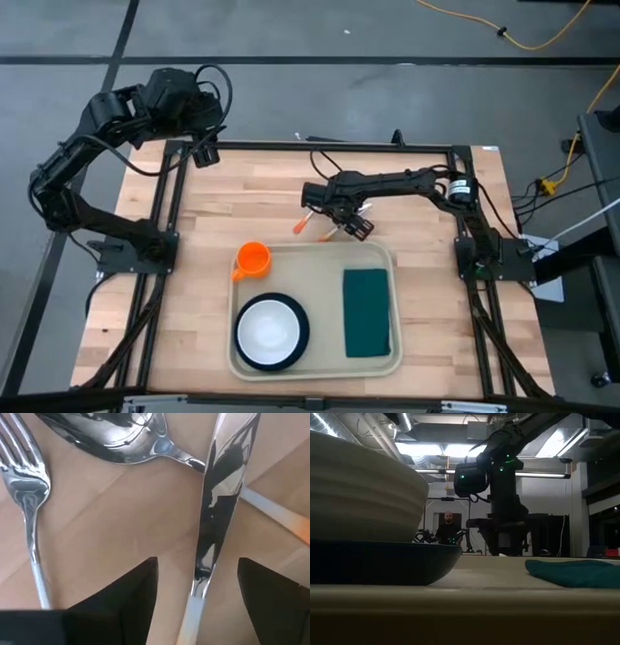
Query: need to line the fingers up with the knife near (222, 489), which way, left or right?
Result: right
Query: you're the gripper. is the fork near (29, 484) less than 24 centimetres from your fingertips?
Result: yes
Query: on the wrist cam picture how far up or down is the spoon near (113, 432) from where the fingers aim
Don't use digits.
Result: six centimetres up
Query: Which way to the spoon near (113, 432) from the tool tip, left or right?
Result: left
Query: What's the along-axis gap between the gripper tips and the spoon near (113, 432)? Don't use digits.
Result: one centimetre
